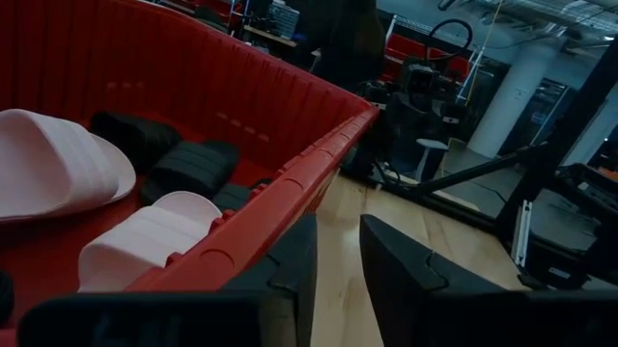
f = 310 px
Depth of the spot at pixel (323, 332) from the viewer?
It's 32.6 centimetres away.
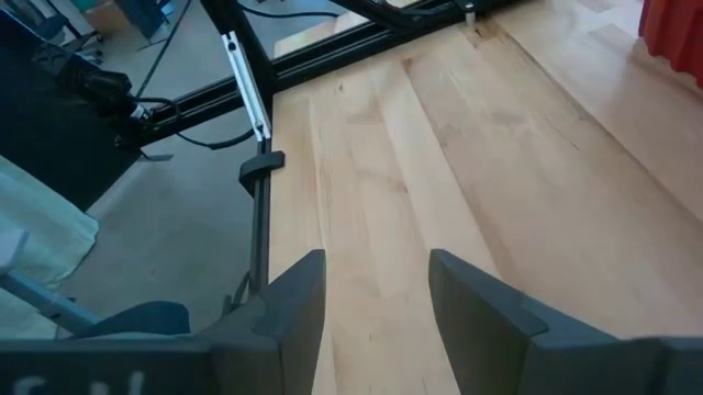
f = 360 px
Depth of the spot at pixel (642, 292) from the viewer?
It's 23.1 centimetres away.
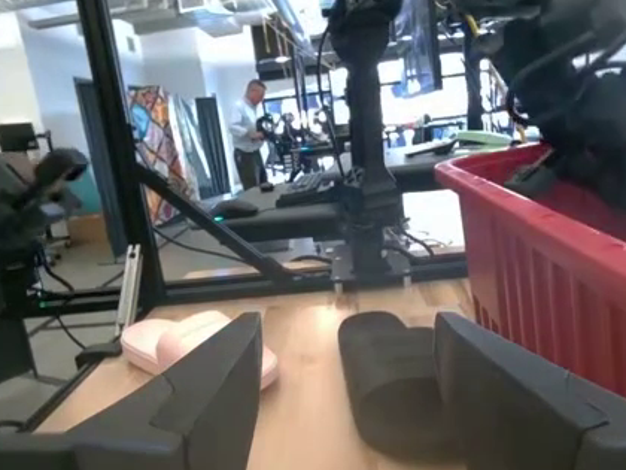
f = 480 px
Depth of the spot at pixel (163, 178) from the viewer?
It's 74.4 centimetres away.
